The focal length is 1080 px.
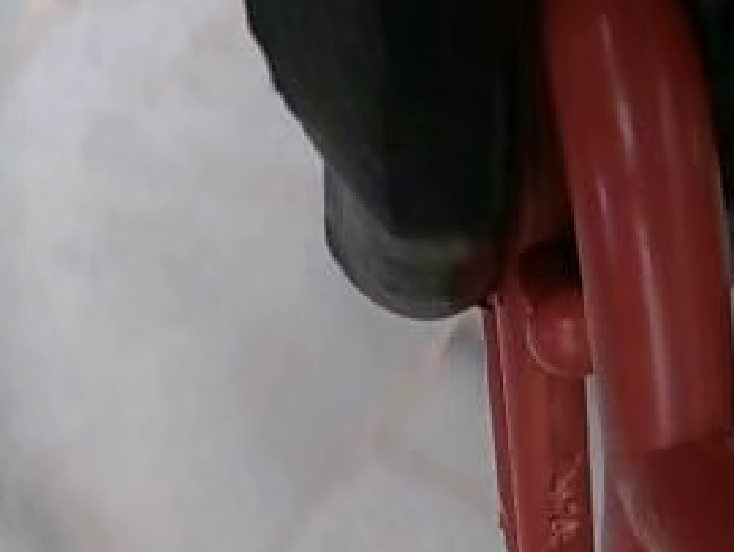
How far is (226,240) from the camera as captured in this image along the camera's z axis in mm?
606

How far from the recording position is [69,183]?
613 millimetres

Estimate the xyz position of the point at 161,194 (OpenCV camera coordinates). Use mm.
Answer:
(-113, -44, 610)

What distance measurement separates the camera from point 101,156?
0.612 metres

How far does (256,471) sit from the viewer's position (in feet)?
1.980

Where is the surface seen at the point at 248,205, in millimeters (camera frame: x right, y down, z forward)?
(-64, -38, 606)

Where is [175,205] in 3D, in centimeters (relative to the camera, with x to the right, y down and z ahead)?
(-10.5, -3.8, 60.9)

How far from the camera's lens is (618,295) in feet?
0.204

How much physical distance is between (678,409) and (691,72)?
0.019 meters

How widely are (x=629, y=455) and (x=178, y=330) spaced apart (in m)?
0.560

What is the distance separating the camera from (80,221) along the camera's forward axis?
61.4 cm

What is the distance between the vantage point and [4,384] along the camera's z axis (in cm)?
61.8

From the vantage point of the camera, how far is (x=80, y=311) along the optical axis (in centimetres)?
61.6

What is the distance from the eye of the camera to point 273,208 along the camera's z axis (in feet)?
1.986
